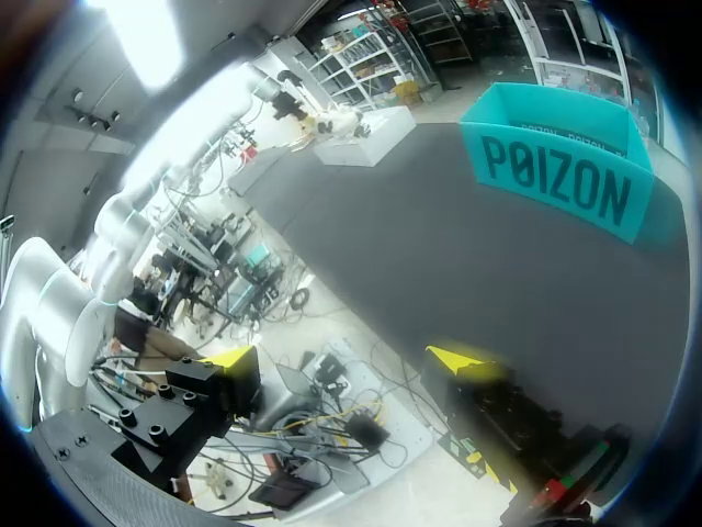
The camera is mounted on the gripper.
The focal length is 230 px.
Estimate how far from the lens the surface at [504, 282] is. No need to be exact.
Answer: The depth of the surface at [504, 282] is 31 centimeters.
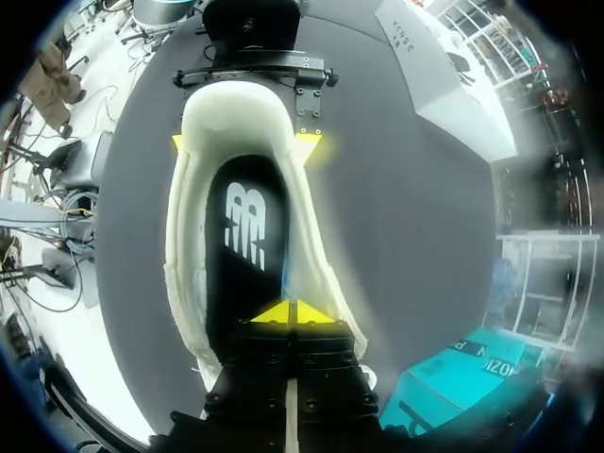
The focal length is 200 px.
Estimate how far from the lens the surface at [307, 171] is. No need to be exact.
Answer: The depth of the surface at [307, 171] is 18 centimeters.
